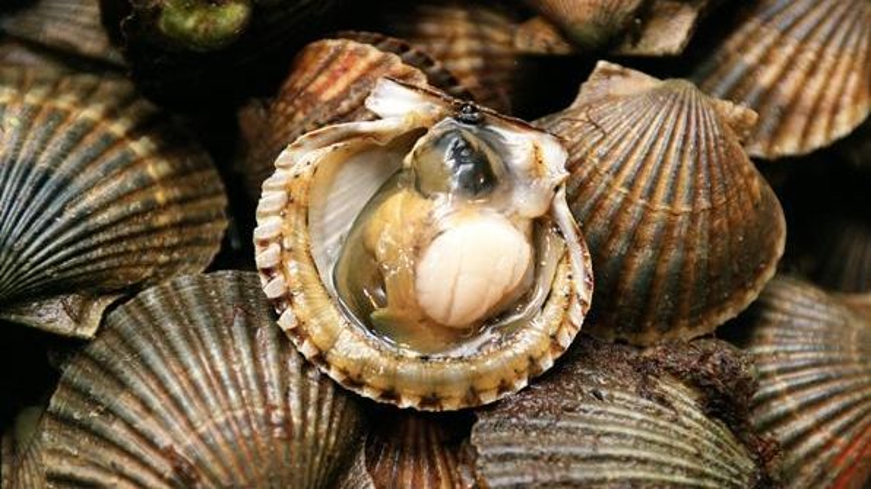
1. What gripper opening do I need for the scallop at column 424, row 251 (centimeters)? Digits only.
6.9
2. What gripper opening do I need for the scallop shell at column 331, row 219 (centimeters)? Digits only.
6.7
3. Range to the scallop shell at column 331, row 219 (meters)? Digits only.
0.345
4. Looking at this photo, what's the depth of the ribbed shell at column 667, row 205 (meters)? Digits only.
0.338
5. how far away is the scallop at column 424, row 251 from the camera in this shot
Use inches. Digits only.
12.8
